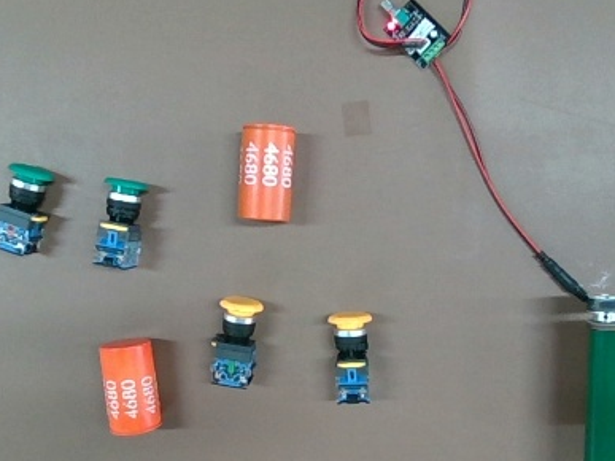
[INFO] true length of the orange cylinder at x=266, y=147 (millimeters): 79
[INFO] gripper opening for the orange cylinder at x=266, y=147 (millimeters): 44
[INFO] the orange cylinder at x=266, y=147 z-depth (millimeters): 511
